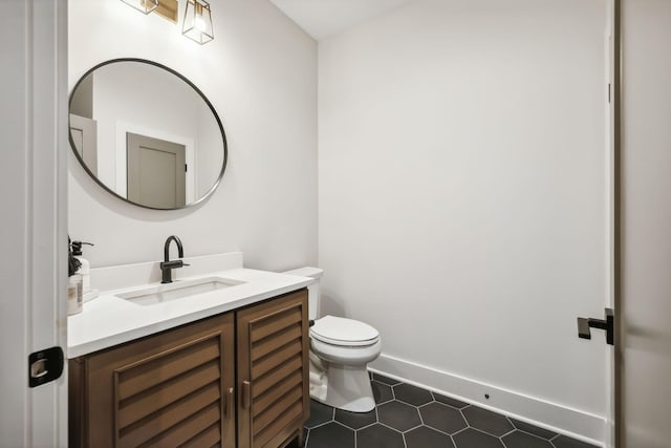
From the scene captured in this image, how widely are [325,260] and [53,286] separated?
2.06 metres

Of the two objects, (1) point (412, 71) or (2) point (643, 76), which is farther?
(1) point (412, 71)

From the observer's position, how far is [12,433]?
0.44m

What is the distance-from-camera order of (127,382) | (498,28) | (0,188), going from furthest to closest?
1. (498,28)
2. (127,382)
3. (0,188)

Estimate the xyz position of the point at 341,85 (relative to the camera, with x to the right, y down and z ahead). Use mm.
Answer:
(46, -1112, 2391)

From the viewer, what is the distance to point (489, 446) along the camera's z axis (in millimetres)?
1482

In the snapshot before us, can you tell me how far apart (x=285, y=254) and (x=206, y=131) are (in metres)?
0.97

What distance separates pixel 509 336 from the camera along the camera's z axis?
1.75 metres

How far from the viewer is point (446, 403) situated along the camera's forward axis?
1841mm

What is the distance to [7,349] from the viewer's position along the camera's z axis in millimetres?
428

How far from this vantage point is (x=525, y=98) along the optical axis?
1.69m

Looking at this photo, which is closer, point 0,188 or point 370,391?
point 0,188

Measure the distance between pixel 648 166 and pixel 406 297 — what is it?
1781 millimetres

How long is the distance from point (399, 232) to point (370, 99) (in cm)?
102

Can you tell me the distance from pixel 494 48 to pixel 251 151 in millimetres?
1613

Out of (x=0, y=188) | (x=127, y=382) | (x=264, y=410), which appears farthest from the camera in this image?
(x=264, y=410)

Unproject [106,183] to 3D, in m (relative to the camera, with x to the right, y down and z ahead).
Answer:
(-0.99, -0.18, 1.29)

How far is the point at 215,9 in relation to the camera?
5.58 ft

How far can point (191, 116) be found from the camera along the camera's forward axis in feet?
5.30

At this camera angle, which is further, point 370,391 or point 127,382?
point 370,391

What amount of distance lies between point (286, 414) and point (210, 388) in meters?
0.48

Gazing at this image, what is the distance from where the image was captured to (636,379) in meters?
0.48

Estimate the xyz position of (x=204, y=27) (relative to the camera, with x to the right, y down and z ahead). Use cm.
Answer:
(-67, -101, 153)
